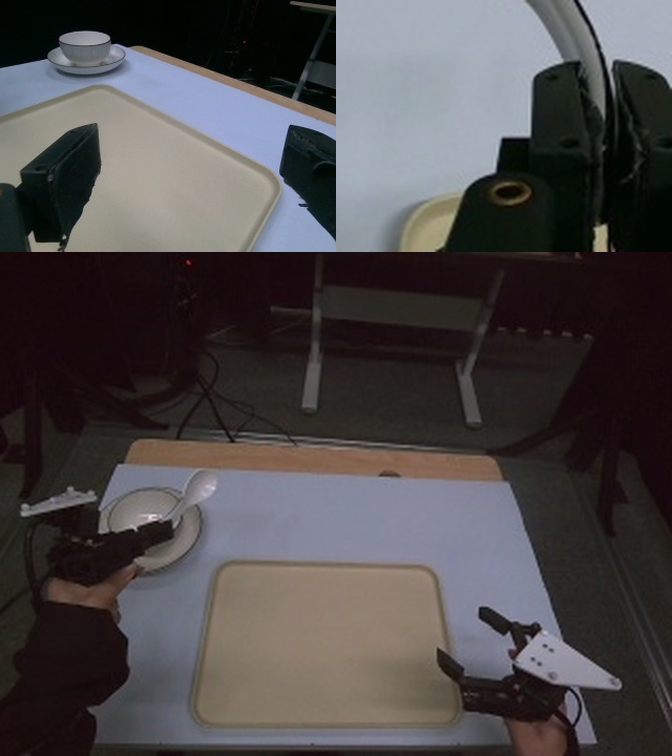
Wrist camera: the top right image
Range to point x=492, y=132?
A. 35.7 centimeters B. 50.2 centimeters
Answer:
A. 35.7 centimeters
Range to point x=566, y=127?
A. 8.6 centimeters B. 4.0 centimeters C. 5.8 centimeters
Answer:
A. 8.6 centimeters
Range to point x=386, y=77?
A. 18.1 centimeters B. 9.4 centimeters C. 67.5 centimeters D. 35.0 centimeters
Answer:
D. 35.0 centimeters
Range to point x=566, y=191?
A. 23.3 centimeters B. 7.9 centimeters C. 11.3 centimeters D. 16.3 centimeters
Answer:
B. 7.9 centimeters
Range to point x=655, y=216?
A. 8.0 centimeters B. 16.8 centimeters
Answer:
A. 8.0 centimeters
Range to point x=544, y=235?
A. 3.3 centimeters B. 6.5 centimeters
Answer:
B. 6.5 centimeters
